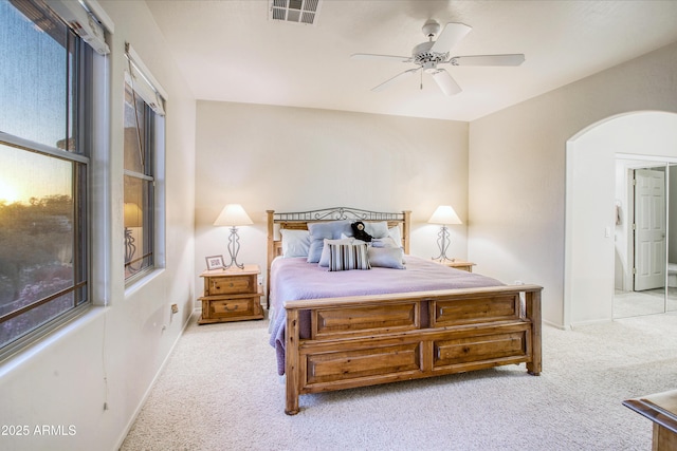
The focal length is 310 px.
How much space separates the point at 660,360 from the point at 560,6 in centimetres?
307

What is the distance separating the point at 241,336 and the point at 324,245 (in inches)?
50.6

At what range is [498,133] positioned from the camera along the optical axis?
4449mm

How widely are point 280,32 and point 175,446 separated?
9.46ft

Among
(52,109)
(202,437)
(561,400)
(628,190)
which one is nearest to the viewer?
(52,109)

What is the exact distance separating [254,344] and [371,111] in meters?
3.41

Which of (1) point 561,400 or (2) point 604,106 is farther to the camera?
(2) point 604,106

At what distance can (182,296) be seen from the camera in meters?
3.37

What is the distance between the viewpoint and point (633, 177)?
4.10 m

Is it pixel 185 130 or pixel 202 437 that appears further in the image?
pixel 185 130

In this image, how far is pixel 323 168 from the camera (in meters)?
4.46

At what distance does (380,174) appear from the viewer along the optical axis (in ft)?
15.3

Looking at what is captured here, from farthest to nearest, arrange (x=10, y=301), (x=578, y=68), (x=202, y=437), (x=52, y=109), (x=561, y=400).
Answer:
(x=578, y=68) > (x=561, y=400) > (x=202, y=437) > (x=52, y=109) > (x=10, y=301)

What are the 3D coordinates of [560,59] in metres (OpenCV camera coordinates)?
(2.06, -1.54, 2.92)

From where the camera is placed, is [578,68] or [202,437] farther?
[578,68]

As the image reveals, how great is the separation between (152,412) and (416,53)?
3090mm

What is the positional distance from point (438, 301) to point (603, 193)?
297 centimetres

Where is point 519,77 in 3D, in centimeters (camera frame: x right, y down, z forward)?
(193, -157, 334)

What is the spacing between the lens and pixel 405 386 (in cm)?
234

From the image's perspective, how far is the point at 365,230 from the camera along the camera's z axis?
156 inches

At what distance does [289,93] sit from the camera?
381cm

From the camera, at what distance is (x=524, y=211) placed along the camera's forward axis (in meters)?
4.03

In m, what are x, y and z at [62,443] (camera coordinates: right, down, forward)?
(-1.06, 0.83, 1.20)
